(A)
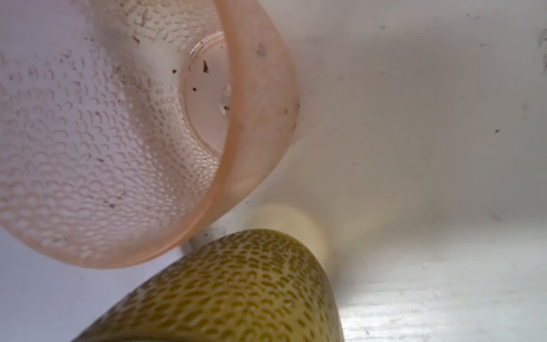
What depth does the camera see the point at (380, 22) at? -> 5.3 in.
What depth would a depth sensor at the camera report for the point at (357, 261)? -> 5.9 in.
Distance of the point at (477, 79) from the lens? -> 5.0 in.
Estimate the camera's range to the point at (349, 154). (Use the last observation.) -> 5.7 in.
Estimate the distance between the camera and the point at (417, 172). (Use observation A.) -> 5.4 in.
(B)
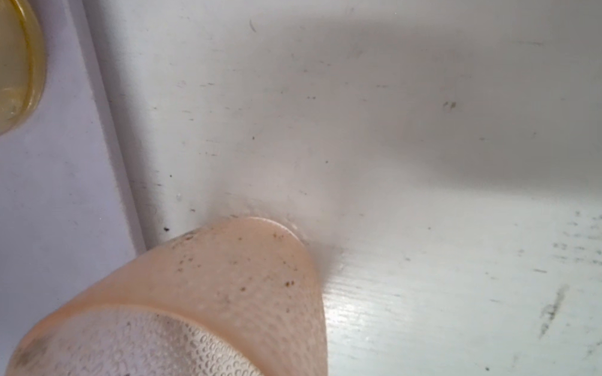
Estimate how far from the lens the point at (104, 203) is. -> 6.3 in.
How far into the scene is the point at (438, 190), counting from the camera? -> 5.5 in.
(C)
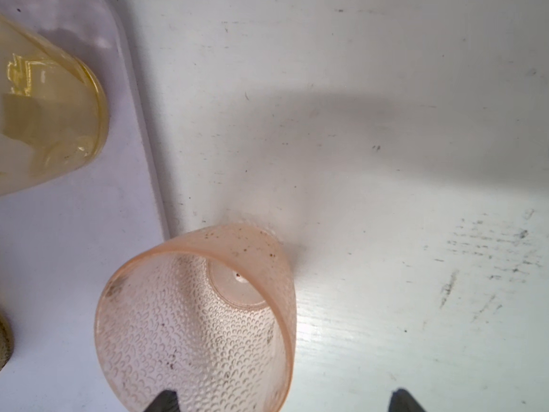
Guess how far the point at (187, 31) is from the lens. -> 6.5 in.
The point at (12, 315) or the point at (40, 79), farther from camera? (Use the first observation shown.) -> The point at (12, 315).
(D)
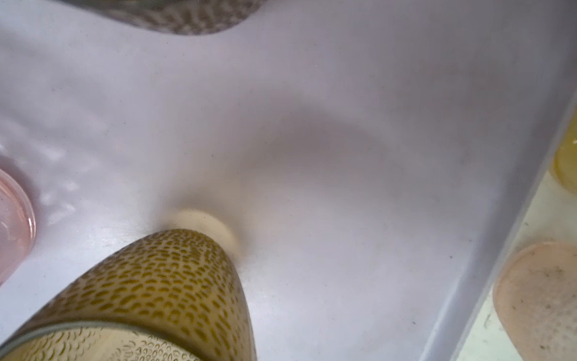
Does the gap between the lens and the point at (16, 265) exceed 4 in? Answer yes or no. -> Yes.
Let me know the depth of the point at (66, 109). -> 5.2 in.
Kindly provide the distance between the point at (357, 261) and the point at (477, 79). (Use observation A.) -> 3.0 in.
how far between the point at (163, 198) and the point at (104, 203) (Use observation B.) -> 0.9 in.
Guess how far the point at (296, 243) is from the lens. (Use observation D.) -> 6.2 in.
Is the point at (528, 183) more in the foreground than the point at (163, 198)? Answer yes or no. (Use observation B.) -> Yes.
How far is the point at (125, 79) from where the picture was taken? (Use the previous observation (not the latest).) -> 6.7 in.
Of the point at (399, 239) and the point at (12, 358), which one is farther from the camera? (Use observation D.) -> The point at (399, 239).
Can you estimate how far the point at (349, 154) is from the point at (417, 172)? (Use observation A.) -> 1.0 in.
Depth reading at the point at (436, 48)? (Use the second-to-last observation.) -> 5.9 in.
